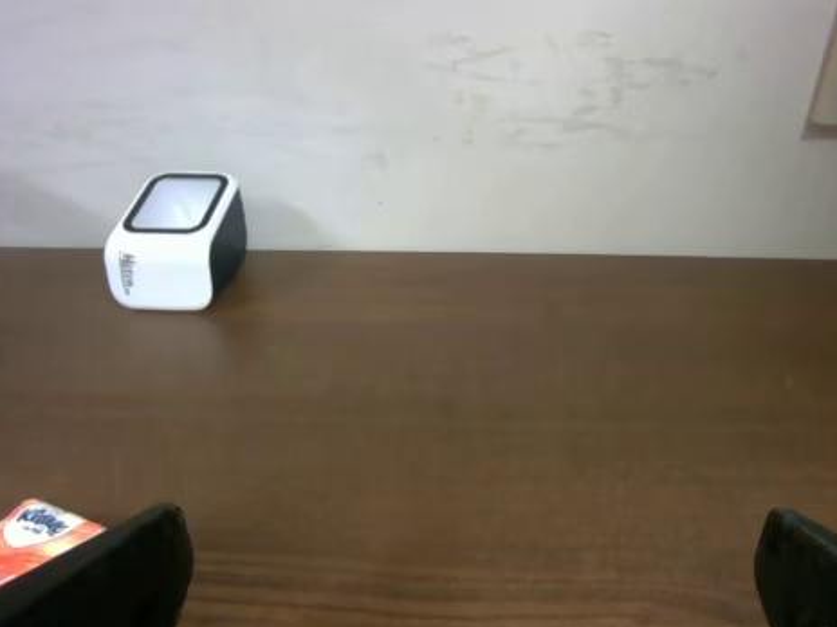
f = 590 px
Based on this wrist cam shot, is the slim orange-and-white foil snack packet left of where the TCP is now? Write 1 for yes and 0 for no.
1
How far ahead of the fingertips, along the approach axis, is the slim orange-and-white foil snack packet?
around 13.0 centimetres
